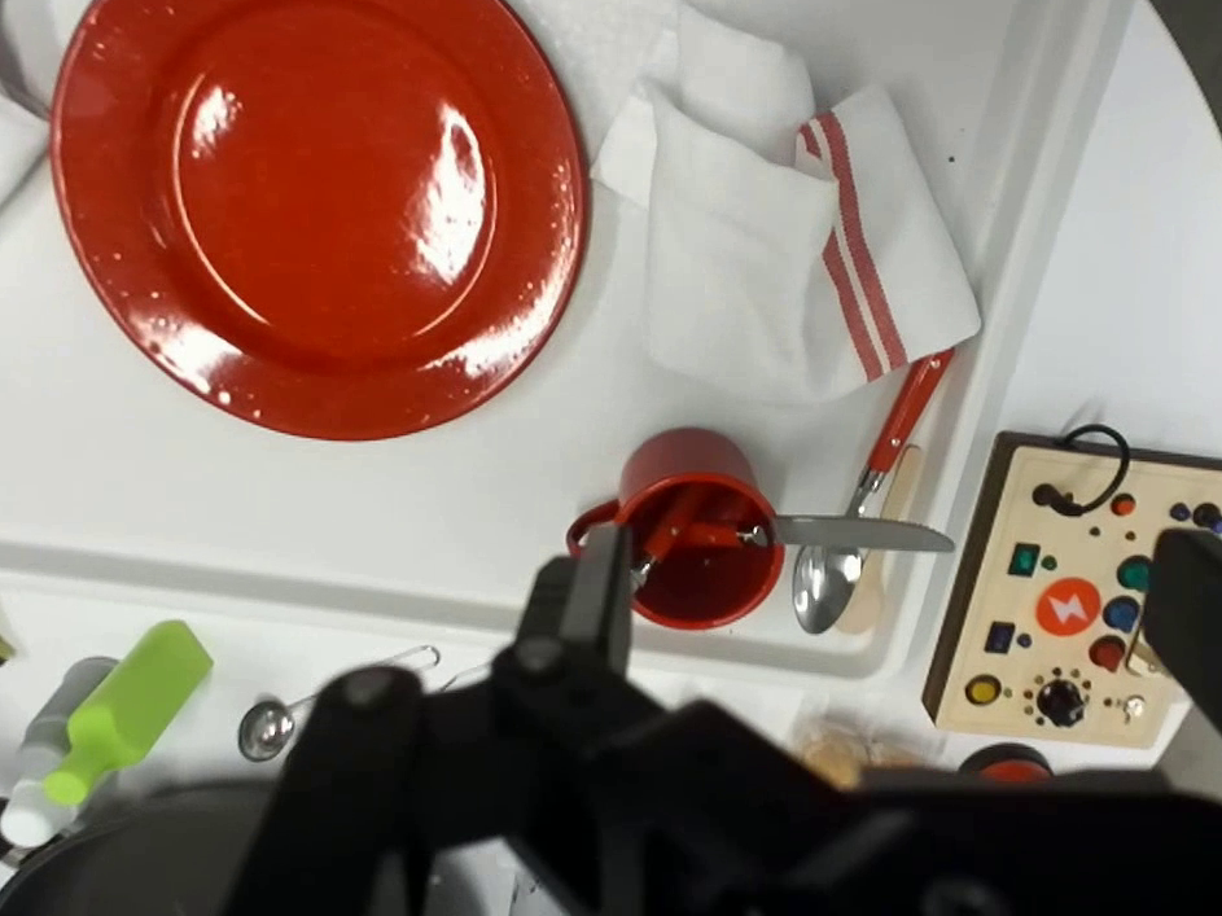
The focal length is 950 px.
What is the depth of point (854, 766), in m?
0.609
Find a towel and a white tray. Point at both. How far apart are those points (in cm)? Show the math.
Towel: pixel (793, 182), depth ≈ 40.3 cm
White tray: pixel (68, 477), depth ≈ 53.2 cm
Offset across the image ≈ 41.4 cm
Depth offset = 53.2 − 40.3 = 12.9 cm
Distance = √(offset across the image² + depth offset²) = √(41.4² + 12.9²) = 43.4 cm
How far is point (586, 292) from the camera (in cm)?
51.4
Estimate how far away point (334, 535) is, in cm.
55.9
